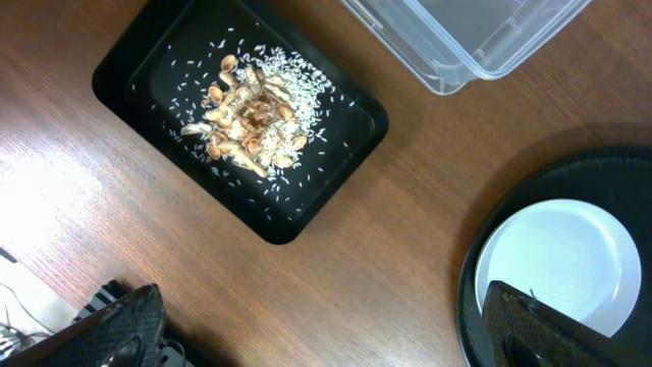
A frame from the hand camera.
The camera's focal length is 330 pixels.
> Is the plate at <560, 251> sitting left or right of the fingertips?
Right
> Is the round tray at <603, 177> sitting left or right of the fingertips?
Right
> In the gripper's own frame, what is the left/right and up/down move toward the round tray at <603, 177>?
31.9 cm to the right, 8.7 cm down
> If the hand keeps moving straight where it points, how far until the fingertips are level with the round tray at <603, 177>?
About 27.2 cm
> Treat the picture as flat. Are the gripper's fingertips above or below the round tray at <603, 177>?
Below
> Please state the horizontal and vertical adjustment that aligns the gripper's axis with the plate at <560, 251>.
27.5 cm to the right, 16.7 cm down
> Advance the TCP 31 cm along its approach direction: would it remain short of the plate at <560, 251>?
No
